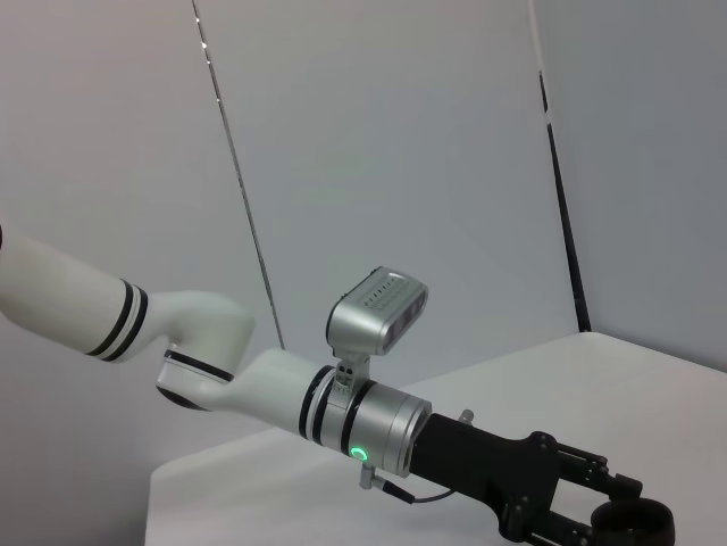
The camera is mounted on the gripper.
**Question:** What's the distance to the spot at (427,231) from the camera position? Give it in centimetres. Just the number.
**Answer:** 85.1

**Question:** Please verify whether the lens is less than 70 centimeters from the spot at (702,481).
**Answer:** Yep

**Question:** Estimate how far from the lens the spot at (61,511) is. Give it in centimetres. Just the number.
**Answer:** 77.3

